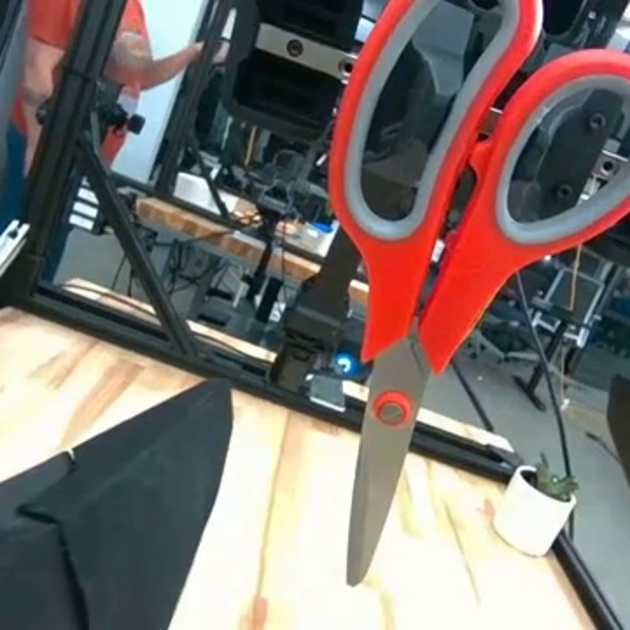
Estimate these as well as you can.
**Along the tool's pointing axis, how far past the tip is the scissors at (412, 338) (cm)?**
Measured along the approach axis, the fingertips are short of the scissors at (412, 338) by 3.0 cm.

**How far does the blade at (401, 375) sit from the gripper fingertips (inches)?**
The gap between the jaw tips and the blade at (401, 375) is about 1.2 in.

